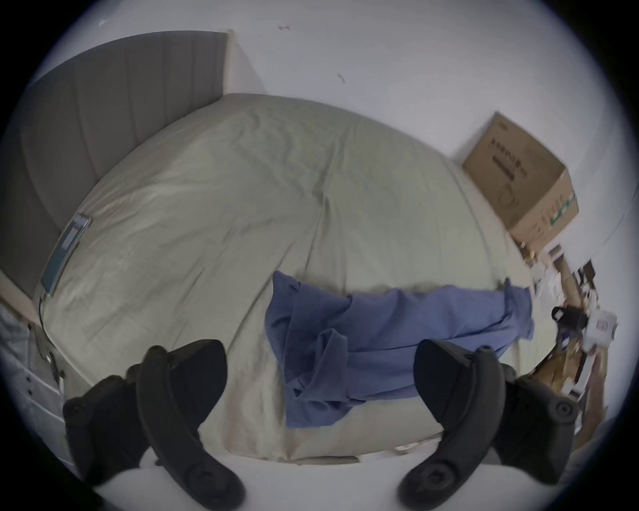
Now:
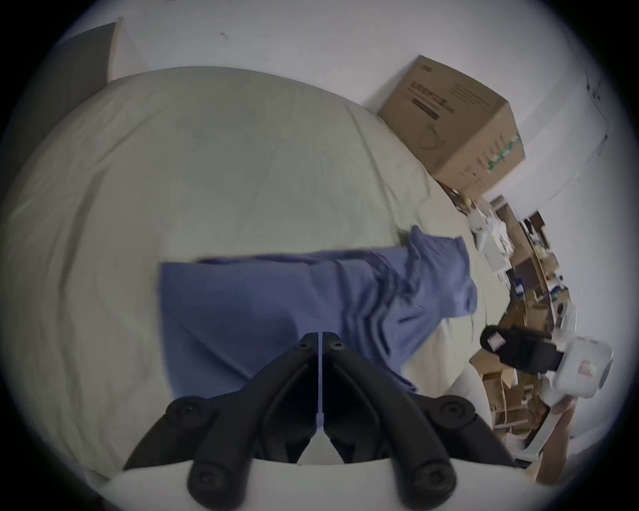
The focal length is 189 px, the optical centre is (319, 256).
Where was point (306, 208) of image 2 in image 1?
[463, 262]
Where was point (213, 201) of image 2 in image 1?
[428, 252]
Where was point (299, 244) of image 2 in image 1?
[465, 283]
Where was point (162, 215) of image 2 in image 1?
[408, 256]
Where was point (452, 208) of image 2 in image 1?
[521, 262]
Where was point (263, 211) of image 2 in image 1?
[449, 262]
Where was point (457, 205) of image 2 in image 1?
[524, 257]
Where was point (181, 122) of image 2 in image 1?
[373, 177]
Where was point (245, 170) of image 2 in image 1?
[432, 232]
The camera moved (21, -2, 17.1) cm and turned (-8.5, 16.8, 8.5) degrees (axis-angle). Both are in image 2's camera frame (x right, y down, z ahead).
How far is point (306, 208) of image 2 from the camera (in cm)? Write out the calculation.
In image 1: (463, 262)
Lens distortion: too large to triangulate
Depth by eye ≈ 23.0 cm
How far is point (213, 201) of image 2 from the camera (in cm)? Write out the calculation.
In image 1: (428, 252)
Lens distortion: too large to triangulate
Depth by eye ≈ 17.8 cm
